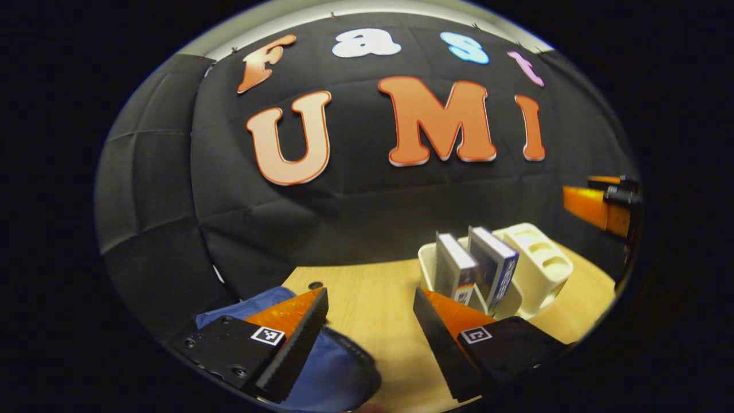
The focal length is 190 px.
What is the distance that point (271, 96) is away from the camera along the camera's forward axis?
0.440m

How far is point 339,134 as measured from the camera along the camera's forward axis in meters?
0.484

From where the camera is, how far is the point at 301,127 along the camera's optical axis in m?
0.484

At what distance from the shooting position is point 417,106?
1.378 feet

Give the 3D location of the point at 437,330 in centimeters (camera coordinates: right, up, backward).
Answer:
(4.4, -8.3, -8.4)

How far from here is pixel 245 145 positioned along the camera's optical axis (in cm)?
51.9

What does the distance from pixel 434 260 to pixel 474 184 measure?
305 mm

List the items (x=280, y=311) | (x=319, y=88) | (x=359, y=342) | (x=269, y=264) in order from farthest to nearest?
(x=269, y=264)
(x=319, y=88)
(x=359, y=342)
(x=280, y=311)

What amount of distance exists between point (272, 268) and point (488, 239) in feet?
2.605

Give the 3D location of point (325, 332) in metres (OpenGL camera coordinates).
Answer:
(-0.092, -0.322, -0.333)

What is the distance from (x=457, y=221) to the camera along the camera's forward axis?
56.4 cm

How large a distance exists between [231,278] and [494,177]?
1168 millimetres

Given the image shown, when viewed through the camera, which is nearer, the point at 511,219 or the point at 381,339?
the point at 381,339

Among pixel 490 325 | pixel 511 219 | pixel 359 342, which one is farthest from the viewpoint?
pixel 511 219

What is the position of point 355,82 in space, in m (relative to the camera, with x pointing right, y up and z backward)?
(-0.029, 0.419, -0.409)

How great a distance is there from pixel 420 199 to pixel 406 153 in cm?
16.6

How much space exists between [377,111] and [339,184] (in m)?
0.275

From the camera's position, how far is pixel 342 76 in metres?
0.403

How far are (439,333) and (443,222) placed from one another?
0.539m

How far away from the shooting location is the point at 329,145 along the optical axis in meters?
0.501

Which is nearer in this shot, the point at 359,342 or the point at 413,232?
the point at 359,342

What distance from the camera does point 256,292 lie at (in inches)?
27.20

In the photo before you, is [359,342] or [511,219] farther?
[511,219]
